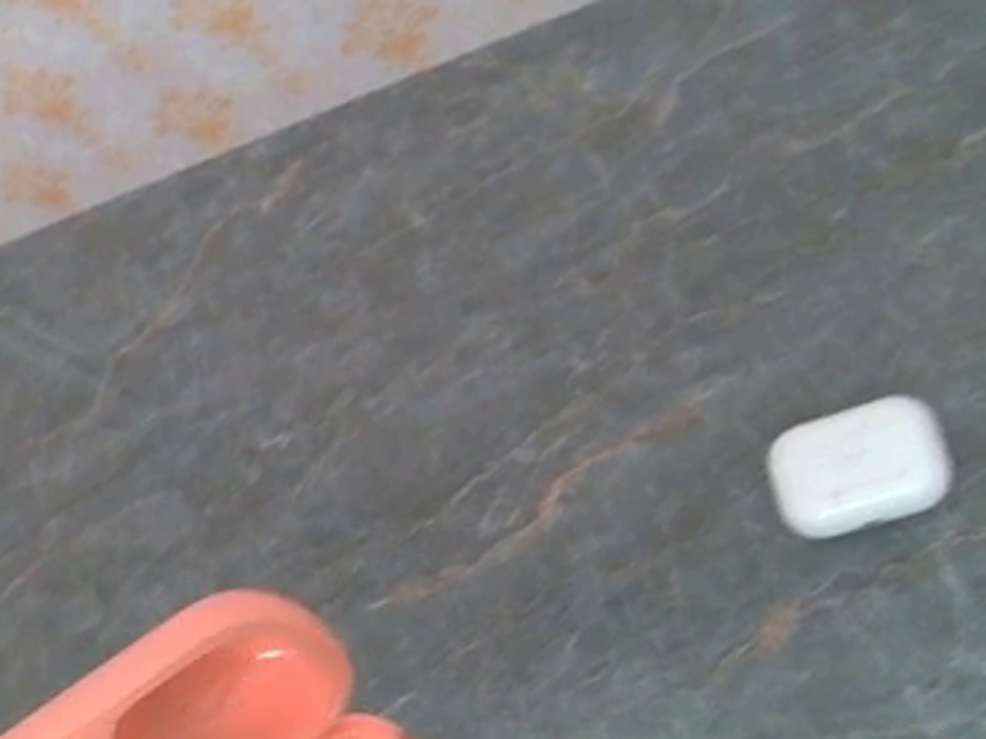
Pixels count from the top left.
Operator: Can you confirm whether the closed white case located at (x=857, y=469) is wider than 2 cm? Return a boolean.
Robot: true
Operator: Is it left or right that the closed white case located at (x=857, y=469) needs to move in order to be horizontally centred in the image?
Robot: left
